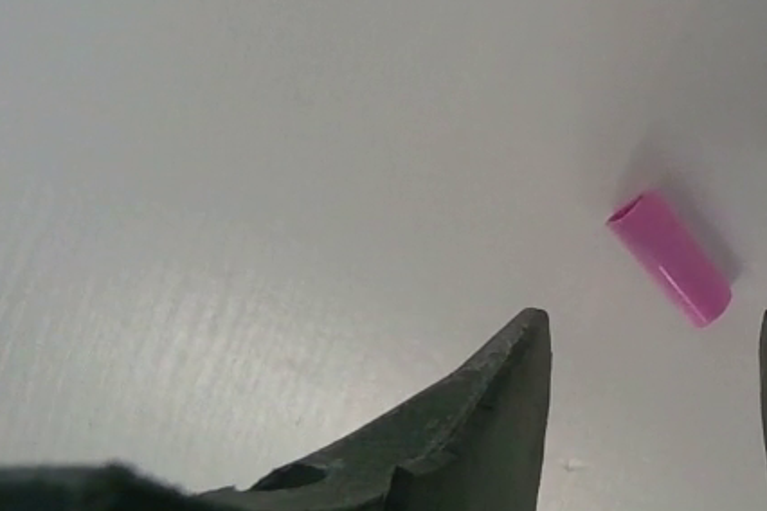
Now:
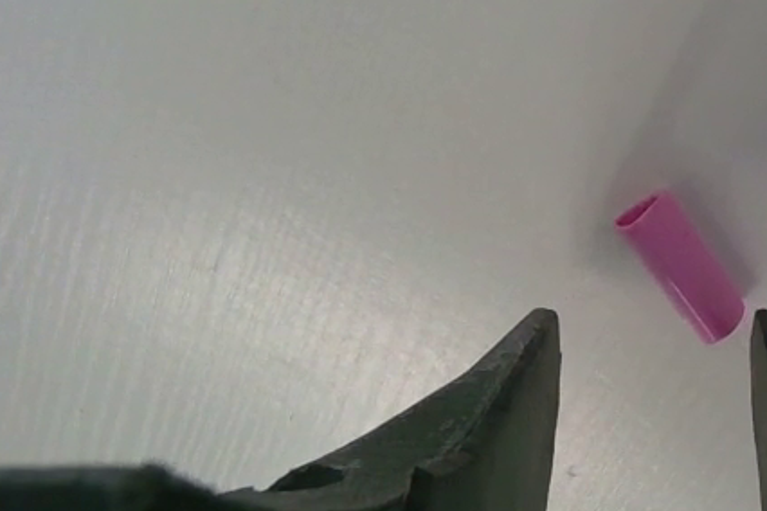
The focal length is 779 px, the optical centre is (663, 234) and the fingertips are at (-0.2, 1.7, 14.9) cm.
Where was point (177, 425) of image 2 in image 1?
[183, 433]
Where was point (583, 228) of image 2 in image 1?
[576, 226]
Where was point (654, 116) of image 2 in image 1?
[642, 120]
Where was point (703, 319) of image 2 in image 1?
[694, 304]
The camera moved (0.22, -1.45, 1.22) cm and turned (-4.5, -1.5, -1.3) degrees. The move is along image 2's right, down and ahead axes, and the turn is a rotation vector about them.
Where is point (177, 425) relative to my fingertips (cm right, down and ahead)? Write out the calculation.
Same point in image 1: (183, 433)
Lens distortion: small
With the camera's turn undone = (183, 433) rotated by (4.5, 1.5, 1.3) degrees = (215, 356)
Disparity in y = 356 - 425 = -69 px
Pixels from centre = 356 - 234 = 122 px
Depth = (focal length * move down - pixels from centre * move ahead) / disparity = (779 * (-1.45) - 122 * 1.22) / (-69) = (-1129.55 - 148.84) / (-69) = -1278.39 / (-69) = 18.5 cm
Right of the camera: about -11.7 cm
Down from the camera: about 4.6 cm
Offset = (right, down, depth) - fingertips = (-11.7, 4.6, 18.5) - (-0.2, 1.7, 14.9) = (-11.5, 2.9, 3.6) cm
Between the fingers? no
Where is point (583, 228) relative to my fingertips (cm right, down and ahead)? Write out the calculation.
Same point in image 1: (576, 226)
Lens distortion: small
With the camera's turn undone = (576, 226) rotated by (4.5, 1.5, 1.3) degrees = (597, 163)
Disparity in y = 163 - 228 = -65 px
Pixels from centre = 163 - 234 = -71 px
Depth = (focal length * move down - pixels from centre * move ahead) / disparity = (779 * (-1.45) - (-71) * 1.22) / (-65) = (-1129.55 - (-86.62)) / (-65) = -1042.93 / (-65) = 16.0 cm
Right of the camera = (x - centre x) * depth / focal length = (583 - 663) * 16.0 / 779 = -1.6 cm
Down from the camera = (y - centre y) * depth / focal length = (228 - 234) * 16.0 / 779 = -0.1 cm
Offset = (right, down, depth) - fingertips = (-1.6, -0.1, 16.0) - (-0.2, 1.7, 14.9) = (-1.4, -1.8, 1.1) cm
Between the fingers? no
